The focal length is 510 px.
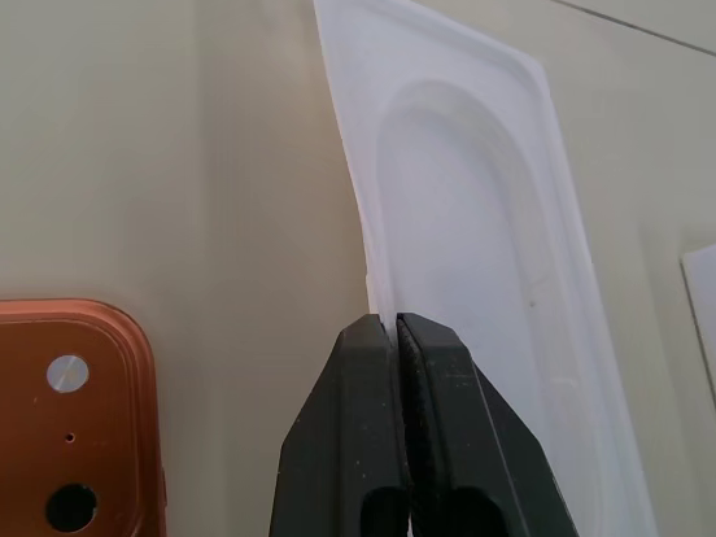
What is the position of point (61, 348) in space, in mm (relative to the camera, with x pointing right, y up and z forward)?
(-54, -15, 91)

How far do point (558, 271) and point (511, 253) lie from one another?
17mm

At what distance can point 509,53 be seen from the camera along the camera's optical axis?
0.17m

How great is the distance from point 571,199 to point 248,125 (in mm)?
103

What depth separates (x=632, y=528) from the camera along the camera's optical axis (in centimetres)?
14.2

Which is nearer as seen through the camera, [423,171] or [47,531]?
[47,531]

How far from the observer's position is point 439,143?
5.68 inches

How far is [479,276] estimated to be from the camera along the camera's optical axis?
0.14m

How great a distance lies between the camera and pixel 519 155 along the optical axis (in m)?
0.16

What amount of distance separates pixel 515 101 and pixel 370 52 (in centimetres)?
5.7

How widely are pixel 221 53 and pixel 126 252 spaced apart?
61 millimetres

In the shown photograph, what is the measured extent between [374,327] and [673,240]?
189 millimetres

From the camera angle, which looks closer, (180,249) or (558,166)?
(180,249)

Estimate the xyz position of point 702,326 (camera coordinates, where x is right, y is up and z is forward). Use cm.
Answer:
(14.2, -2.4, 21.2)

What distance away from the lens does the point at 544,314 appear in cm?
14.8

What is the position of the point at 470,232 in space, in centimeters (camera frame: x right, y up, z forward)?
(3.1, 1.0, 14.2)

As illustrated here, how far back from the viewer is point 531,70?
0.17 metres

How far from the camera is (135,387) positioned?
0.10 metres

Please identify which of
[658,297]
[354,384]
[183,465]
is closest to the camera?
[354,384]

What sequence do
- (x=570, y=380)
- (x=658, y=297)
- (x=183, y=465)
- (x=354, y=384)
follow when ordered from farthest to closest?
(x=658, y=297) > (x=570, y=380) > (x=183, y=465) > (x=354, y=384)

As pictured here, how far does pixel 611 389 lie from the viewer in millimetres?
152

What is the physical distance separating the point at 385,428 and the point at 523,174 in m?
0.12

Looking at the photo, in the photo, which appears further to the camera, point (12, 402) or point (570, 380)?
point (570, 380)
